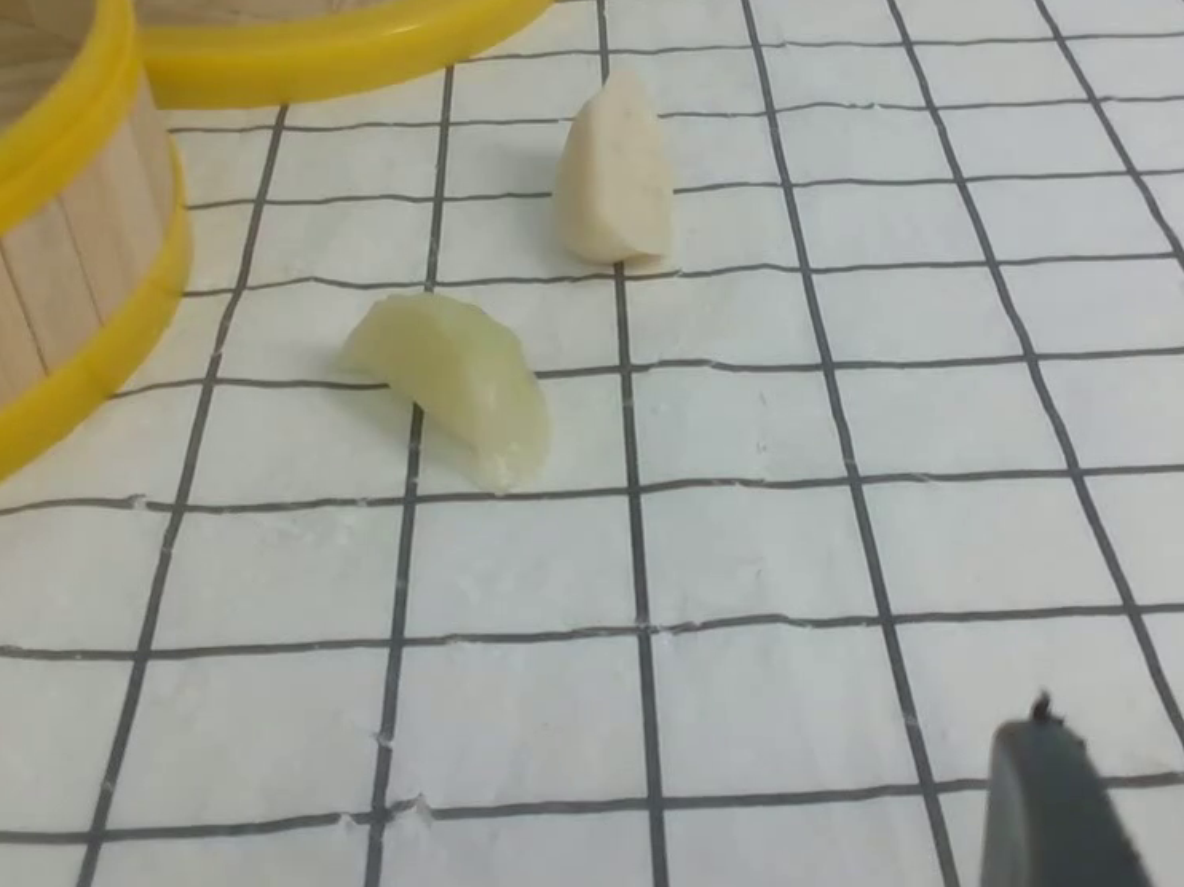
approx. length of the pale yellow-green dumpling at (428, 340):
5.1 cm.
the pale yellow-green dumpling at (428, 340) real width:
2.7 cm.
the pale yellow-green dumpling at (428, 340) depth value:
32.1 cm.
